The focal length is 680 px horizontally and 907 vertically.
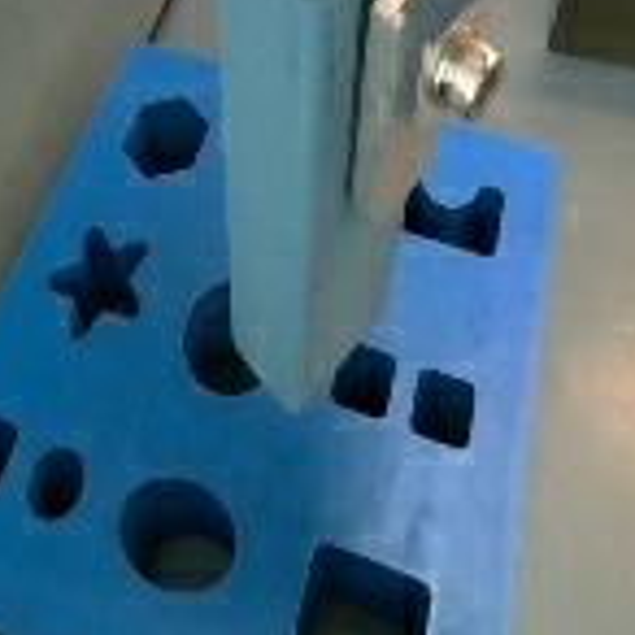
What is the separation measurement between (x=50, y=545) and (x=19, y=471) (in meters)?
0.028

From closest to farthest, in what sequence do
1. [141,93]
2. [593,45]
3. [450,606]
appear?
1. [450,606]
2. [141,93]
3. [593,45]

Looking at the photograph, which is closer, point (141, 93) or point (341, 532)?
point (341, 532)

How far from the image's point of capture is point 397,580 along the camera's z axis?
255mm

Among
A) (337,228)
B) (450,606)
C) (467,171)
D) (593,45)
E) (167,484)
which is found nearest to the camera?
(337,228)

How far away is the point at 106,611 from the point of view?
244mm

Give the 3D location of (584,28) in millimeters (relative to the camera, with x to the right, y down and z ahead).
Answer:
(164, -133, 415)

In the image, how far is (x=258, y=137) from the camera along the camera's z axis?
137mm

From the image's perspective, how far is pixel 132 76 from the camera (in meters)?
0.355

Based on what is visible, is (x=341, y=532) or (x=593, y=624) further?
(x=593, y=624)

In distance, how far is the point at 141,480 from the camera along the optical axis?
0.263 metres

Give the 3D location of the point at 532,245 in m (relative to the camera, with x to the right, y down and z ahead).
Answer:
(0.096, -0.024, 0.307)

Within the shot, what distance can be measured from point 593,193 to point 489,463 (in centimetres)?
17.5

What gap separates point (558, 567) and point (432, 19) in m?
0.235

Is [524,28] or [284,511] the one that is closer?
[284,511]

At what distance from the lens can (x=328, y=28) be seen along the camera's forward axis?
111 mm

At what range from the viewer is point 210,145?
13.16 inches

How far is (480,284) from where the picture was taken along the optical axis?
299mm

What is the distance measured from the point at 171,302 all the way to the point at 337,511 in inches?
3.93

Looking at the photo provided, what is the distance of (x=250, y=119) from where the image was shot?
13.7 cm

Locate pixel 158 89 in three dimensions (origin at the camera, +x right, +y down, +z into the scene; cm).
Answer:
(-8.4, -9.0, 35.0)

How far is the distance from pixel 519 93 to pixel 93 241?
0.262 m

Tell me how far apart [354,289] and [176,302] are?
14.0 cm
